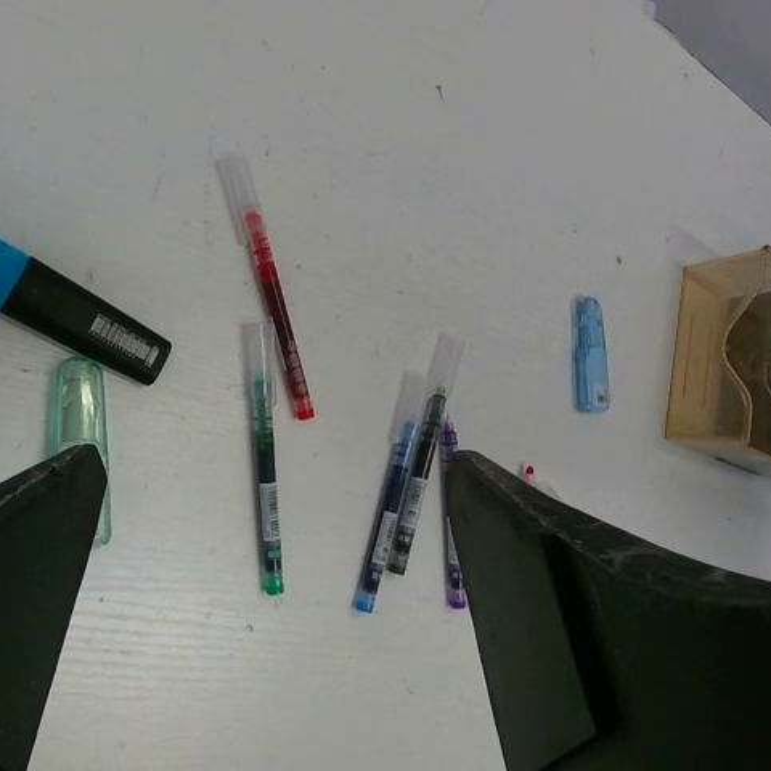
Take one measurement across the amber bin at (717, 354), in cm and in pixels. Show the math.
Real size ≈ 16.1 cm
Opposite edges: (732, 457), (753, 251)
Size in the image = √((753 − 732)² + (457 − 251)²) = 207 px
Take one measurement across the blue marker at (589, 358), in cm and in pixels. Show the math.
Real size ≈ 8.5 cm
Opposite edges: (586, 295), (592, 411)
Size in the image = √((592 − 586)² + (411 − 295)²) = 116 px
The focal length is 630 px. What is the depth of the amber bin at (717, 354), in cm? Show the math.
Depth = focal length × real size / size in the image = 630 × 16.1 / 207 = 49.0 cm
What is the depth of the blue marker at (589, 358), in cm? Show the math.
Depth = focal length × real size / size in the image = 630 × 8.5 / 116 = 46.2 cm
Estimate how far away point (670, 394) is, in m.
0.520
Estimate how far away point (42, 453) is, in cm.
27.8
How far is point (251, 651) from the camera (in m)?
0.325
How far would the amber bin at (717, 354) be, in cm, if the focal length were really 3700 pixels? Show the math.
Depth = focal length × real size / size in the image = 3700 × 16.1 / 207 = 287.8 cm
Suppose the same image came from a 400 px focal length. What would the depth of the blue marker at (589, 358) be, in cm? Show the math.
Depth = focal length × real size / size in the image = 400 × 8.5 / 116 = 29.3 cm
